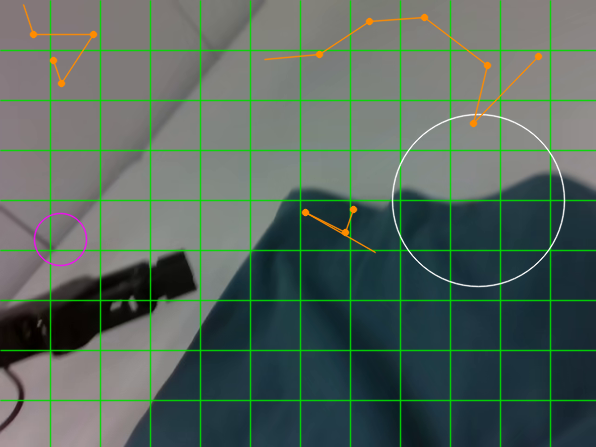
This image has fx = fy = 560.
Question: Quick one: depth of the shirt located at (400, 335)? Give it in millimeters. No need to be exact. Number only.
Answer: 298

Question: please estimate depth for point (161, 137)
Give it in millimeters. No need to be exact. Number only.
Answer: 774

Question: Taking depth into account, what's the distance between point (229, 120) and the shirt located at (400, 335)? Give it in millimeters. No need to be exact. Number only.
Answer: 436

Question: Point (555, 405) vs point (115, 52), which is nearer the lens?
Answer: point (555, 405)

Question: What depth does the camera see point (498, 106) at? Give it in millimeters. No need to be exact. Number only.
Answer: 388

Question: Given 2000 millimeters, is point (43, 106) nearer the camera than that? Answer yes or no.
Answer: Yes.

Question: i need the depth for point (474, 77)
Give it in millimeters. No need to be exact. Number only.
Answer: 428

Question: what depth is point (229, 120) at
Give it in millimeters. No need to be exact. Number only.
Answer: 669

